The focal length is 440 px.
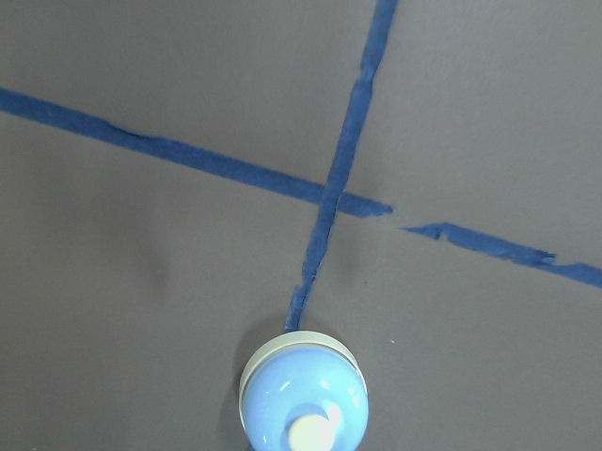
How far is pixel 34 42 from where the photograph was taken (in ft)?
0.643

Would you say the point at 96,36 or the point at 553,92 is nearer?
the point at 96,36

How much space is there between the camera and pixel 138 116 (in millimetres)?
204

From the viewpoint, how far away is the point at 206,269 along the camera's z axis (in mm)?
216

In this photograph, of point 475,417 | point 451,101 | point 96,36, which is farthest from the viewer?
point 475,417

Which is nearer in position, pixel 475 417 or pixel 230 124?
pixel 230 124

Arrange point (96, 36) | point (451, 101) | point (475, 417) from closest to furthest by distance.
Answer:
point (96, 36), point (451, 101), point (475, 417)

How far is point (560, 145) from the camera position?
0.227 metres

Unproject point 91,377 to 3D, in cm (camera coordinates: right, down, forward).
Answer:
(-10.4, 7.4, 21.6)

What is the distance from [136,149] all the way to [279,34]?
0.087 meters

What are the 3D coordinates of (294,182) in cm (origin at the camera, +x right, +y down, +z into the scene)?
(-0.3, -2.2, 21.5)

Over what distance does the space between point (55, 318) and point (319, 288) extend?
0.423ft

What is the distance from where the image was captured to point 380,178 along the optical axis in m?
0.219

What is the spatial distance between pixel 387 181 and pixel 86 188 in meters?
0.145

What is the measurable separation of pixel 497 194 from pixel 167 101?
0.170m

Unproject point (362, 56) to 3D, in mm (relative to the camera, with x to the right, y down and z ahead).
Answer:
(29, -83, 211)

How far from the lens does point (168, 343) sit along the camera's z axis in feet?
0.716

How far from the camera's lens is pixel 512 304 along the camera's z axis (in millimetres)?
235

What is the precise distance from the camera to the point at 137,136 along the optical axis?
20.5cm

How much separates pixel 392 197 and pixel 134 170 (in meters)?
0.126

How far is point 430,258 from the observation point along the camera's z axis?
22.7 cm
